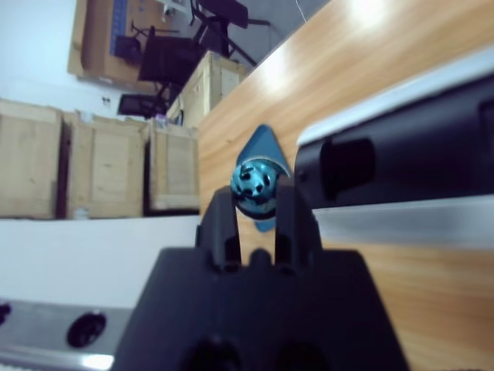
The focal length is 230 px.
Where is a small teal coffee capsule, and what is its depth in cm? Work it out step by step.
Pixel: (252, 182)
Edge pixels: (246, 214), (266, 158)
Span in the image = sqrt((266 - 246)^2 + (214 - 158)^2) = 59 px
Actual span ≈ 2.9 cm
Depth = focal length * actual span / span in the image = 230 * 2.9 / 59 = 11.3 cm
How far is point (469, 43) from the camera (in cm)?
25.1
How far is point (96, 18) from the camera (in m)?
3.42
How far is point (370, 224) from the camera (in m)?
0.14
